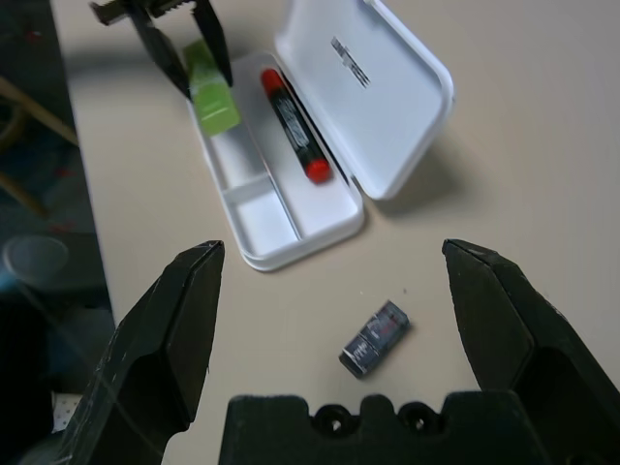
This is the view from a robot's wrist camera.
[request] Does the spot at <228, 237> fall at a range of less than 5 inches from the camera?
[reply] nope
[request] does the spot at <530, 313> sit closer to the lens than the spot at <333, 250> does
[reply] yep
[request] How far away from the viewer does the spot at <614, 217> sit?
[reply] About 8.9 inches.
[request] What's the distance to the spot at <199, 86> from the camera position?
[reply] I'd say 10.0 inches.
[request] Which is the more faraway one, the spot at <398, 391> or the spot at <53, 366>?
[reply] The spot at <53, 366>, by depth.
